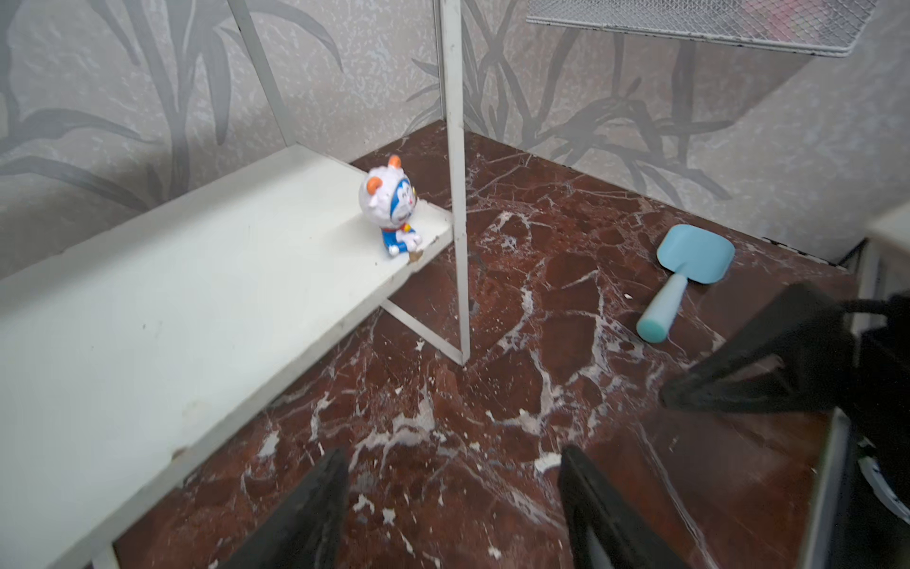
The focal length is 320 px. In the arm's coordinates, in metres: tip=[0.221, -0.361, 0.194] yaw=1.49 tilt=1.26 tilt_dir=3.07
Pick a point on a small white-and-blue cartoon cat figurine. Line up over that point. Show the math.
Small white-and-blue cartoon cat figurine: at (386, 190)
Spot straight below the gripper: (462, 561)
Offset right in the picture ≈ -0.030 m
Offset up in the picture ≈ 0.114 m
Picture right, in the arm's axes = (cos(yaw), sin(yaw)) = (cos(1.49), sin(1.49)) = (0.081, 0.997)
Picture up, in the arm's axes = (-sin(yaw), cos(yaw)) = (-0.997, 0.081)
Move = offset right * picture right + offset up * picture up = -0.030 * (0.081, 0.997) + 0.114 * (-0.997, 0.081) = (-0.116, -0.021) m
Target = tip + move = (0.221, -0.361) + (-0.116, -0.021) = (0.105, -0.382) m
Length of the move = sqrt((-0.116)^2 + (-0.021)^2) = 0.118 m
Already lined up (within 0.02 m)? 0.118 >= 0.02, so no
